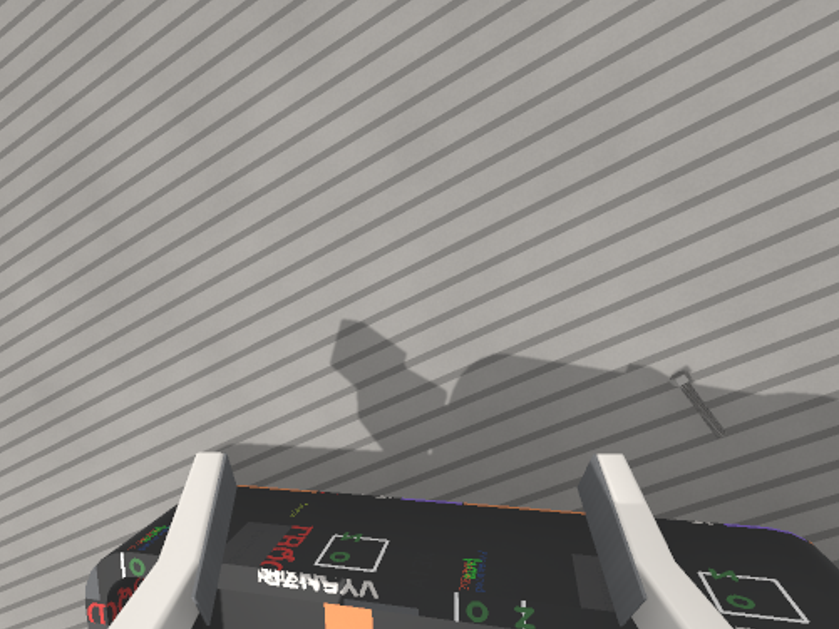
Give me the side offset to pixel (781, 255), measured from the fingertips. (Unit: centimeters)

right: 10.0

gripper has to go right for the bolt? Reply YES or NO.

YES

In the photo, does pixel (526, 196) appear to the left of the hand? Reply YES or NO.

NO

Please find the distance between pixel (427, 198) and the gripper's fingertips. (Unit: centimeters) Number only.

8.3

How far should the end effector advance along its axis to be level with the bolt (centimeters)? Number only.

2.4

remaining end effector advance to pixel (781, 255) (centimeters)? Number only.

4.6

